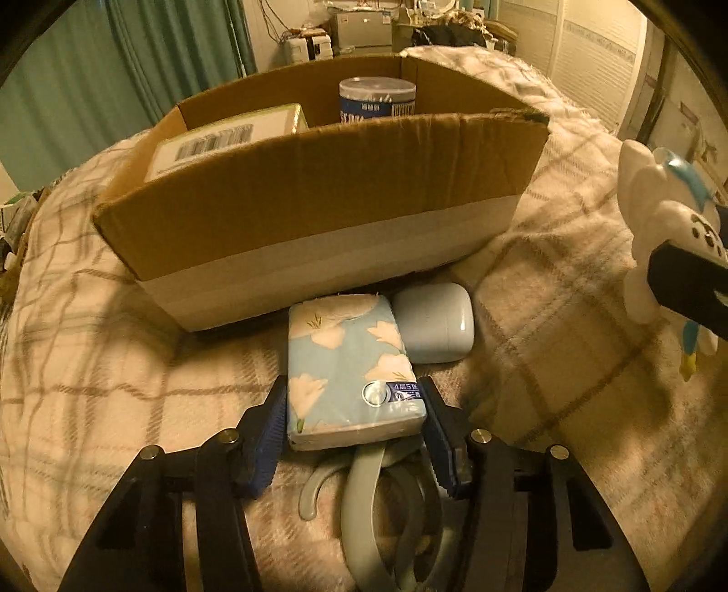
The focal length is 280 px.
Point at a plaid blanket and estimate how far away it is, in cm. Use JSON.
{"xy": [545, 327], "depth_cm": 10.7}
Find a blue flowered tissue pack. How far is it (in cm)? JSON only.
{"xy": [351, 368], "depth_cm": 10.9}
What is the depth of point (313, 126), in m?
0.224
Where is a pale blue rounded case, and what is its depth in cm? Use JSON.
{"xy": [435, 321], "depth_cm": 14.6}
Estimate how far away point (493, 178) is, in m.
0.113
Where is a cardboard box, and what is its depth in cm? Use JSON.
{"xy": [319, 214], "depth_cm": 10.3}
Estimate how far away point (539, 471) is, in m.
0.060
